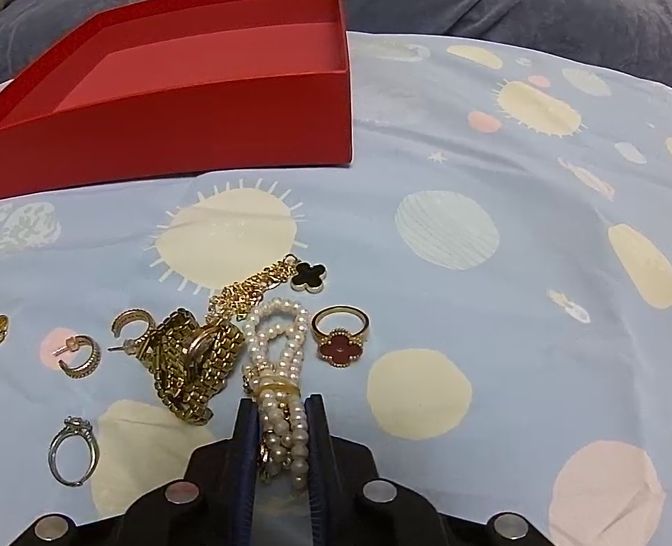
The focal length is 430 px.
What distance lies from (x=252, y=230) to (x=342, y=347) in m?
0.07

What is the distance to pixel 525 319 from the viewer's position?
0.503 feet

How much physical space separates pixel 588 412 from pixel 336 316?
0.10m

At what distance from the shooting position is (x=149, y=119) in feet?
0.59

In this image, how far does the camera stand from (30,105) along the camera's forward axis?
0.25 m

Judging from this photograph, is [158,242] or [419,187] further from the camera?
[419,187]

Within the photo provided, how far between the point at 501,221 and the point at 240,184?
12.4 cm

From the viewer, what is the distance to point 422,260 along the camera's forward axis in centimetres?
17.2

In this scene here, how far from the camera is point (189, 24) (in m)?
0.35

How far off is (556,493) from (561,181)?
0.16 metres

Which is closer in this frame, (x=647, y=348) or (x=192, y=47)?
(x=647, y=348)

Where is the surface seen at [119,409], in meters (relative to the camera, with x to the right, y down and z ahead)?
(-0.073, 0.046, 0.128)

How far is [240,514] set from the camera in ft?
0.23

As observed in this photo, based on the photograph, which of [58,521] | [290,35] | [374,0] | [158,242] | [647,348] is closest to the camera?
[58,521]

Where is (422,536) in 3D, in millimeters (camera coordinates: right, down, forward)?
(16, 43, 61)

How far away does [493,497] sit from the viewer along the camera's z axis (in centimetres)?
11.2

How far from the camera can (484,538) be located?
0.06m

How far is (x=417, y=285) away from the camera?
165 mm

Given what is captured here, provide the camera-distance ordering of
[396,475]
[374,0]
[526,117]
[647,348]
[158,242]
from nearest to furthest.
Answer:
[396,475] < [647,348] < [158,242] < [526,117] < [374,0]

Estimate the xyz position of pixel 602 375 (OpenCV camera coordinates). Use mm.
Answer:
(101, 36, 136)

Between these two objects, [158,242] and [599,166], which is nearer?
[158,242]

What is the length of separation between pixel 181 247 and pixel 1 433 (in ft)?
0.36

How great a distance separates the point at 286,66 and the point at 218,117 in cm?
13.6
